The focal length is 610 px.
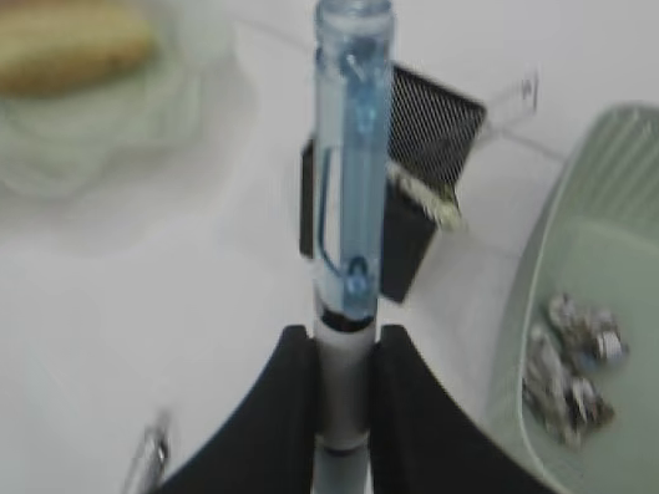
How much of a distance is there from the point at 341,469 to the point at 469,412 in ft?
0.82

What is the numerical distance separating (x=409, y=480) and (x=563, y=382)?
0.29m

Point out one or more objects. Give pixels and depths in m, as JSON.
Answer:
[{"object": "ruler", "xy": [512, 101], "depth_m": 0.444}, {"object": "blue-barrelled pen", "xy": [353, 158], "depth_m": 0.095}]

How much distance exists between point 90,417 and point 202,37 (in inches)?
9.73

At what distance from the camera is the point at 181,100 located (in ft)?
1.27

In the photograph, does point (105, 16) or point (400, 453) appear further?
point (105, 16)

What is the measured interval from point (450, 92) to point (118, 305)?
0.738 ft

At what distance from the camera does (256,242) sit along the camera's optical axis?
388 millimetres

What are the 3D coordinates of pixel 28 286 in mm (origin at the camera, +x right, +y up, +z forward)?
(-177, -23, 368)

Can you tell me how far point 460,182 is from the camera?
41.4cm

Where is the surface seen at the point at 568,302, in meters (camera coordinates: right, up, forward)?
(0.142, -0.033, 0.363)

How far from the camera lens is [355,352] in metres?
0.11

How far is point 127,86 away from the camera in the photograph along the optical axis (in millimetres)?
423

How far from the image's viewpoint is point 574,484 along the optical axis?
0.34 m

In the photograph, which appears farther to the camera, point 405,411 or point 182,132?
point 182,132

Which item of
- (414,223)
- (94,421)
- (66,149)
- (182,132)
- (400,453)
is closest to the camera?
(400,453)

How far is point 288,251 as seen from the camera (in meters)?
0.39

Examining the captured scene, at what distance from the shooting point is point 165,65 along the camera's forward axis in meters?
0.43
